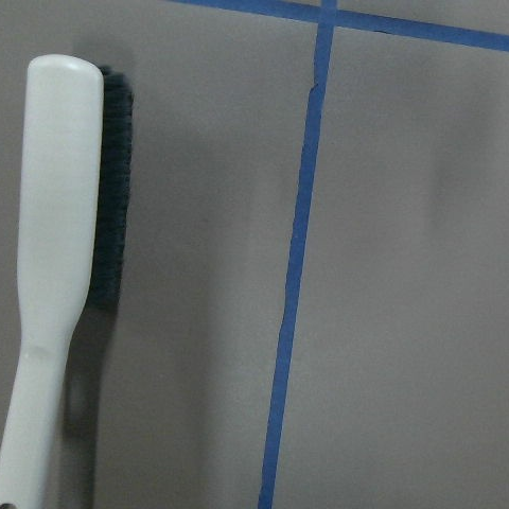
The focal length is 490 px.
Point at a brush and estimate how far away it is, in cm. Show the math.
Position in the image: (68, 216)
Edge pixels: (17, 281), (117, 290)
Size in pixels = √((117 - 17)² + (290 - 281)²) = 100 px
Physical size ≈ 6.1 cm
Distance = focal length · physical size / size in pixels = 490 · 6.1 / 100 = 29.9 cm
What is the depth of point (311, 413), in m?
0.342
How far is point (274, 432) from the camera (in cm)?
34.2
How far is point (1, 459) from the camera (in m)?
0.269
